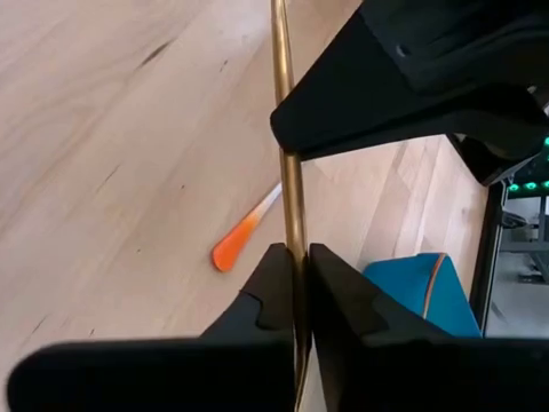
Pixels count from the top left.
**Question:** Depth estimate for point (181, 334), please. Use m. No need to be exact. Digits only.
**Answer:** 0.22

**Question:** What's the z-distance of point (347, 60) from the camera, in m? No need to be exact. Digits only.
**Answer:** 0.10

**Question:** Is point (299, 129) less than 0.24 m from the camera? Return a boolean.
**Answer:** True

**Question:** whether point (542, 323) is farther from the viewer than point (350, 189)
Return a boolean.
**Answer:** True

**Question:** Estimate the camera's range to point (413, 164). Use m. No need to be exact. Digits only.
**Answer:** 0.44

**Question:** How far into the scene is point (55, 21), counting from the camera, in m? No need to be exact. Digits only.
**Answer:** 0.19

